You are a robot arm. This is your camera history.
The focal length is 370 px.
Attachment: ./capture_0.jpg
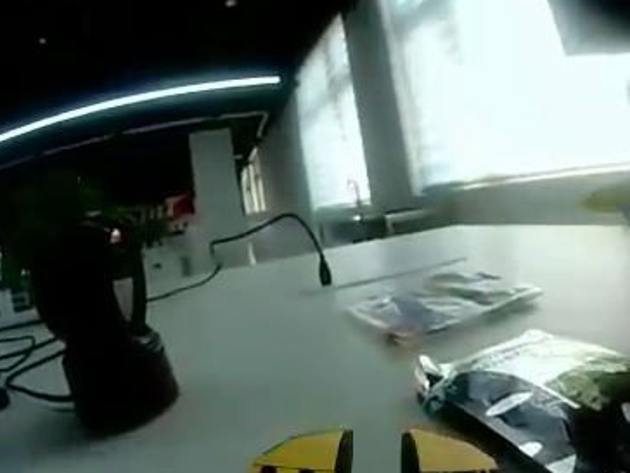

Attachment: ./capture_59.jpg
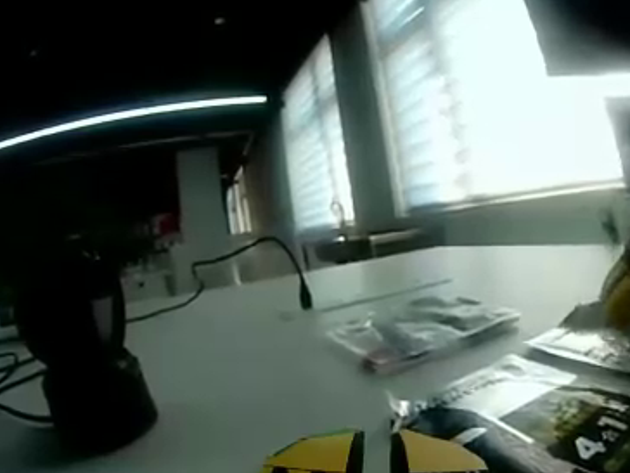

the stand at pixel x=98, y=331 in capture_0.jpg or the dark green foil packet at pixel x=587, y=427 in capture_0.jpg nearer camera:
the dark green foil packet
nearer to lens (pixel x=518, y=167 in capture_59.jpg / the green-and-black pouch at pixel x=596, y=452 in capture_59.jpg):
the green-and-black pouch at pixel x=596, y=452 in capture_59.jpg
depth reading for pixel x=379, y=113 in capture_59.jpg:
8 feet
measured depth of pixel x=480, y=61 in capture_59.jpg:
5 feet
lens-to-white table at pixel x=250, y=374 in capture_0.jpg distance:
1 foot
